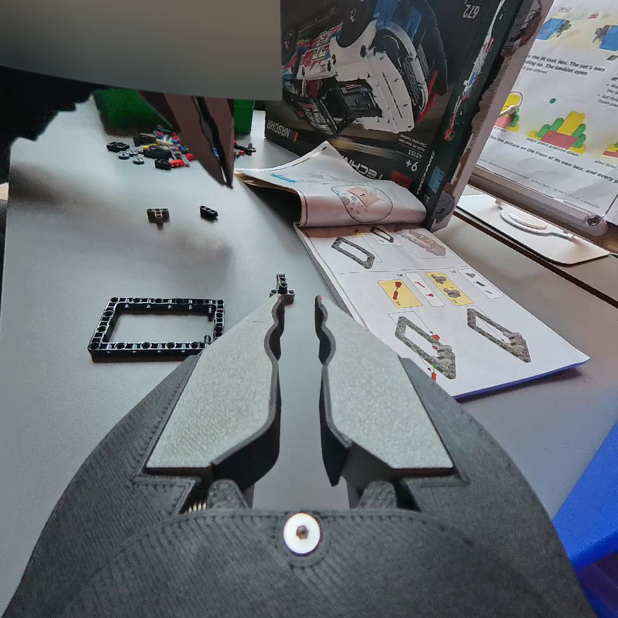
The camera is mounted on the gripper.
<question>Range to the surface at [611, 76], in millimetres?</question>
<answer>roughly 387 mm</answer>
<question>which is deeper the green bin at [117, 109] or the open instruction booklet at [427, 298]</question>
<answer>the green bin</answer>
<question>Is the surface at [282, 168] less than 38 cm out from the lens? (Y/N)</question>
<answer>N</answer>
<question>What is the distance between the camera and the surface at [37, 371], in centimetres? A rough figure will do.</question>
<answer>roughly 18 cm</answer>
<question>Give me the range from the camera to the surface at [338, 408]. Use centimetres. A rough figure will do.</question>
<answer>roughly 8 cm</answer>
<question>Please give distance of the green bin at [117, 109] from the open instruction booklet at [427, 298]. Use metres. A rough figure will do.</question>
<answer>roughly 0.62 m</answer>
